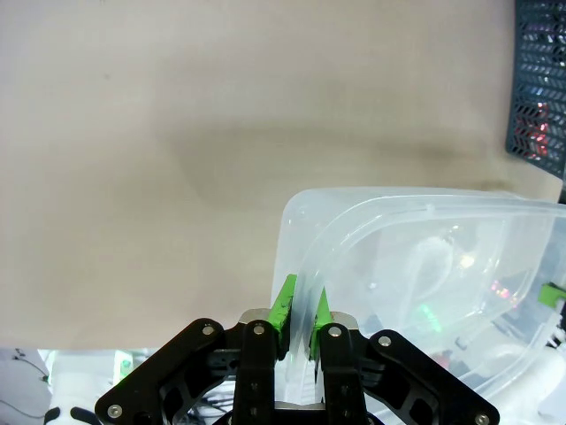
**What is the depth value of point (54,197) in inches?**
10.8 inches.

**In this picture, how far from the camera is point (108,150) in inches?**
11.0 inches.

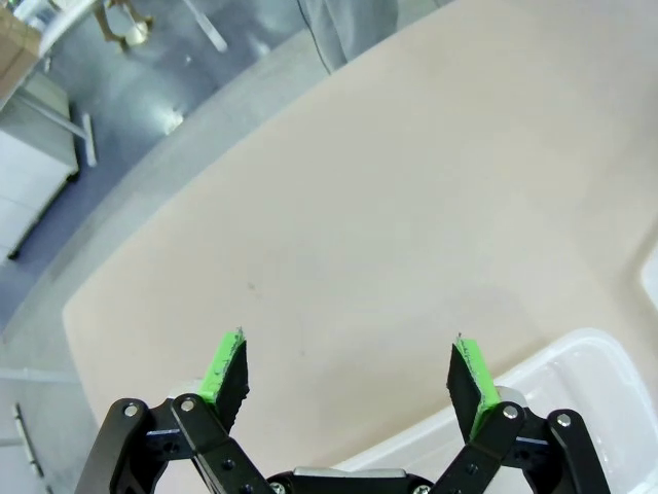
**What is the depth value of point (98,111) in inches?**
70.5 inches.

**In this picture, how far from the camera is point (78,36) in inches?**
85.7 inches.

